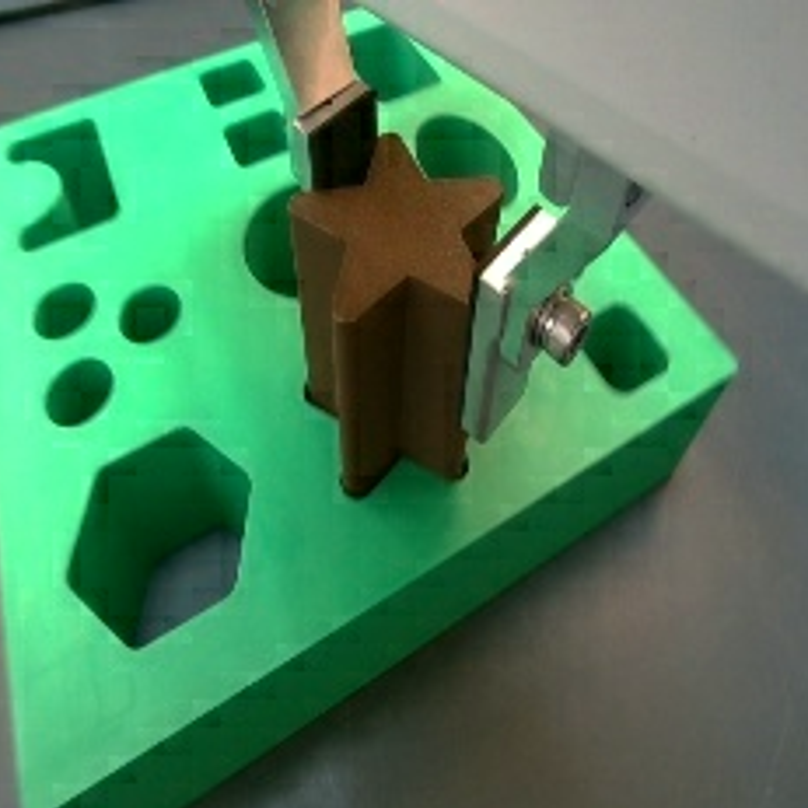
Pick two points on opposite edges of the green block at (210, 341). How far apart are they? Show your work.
True size ~ 23.8 cm
Edges: (52, 109), (419, 647)
Size in pixels = sqrt((419 - 52)**2 + (647 - 109)**2) = 651 px
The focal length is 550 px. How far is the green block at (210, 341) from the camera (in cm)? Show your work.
Distance from the camera = focal length * true size / size in pixels = 550 * 23.8 / 651 = 20.1 cm
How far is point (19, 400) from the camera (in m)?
0.175
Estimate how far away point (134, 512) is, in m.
0.182
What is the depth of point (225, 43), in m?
0.370
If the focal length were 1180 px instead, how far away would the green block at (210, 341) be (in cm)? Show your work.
Distance from the camera = focal length * true size / size in pixels = 1180 * 23.8 / 651 = 43.1 cm
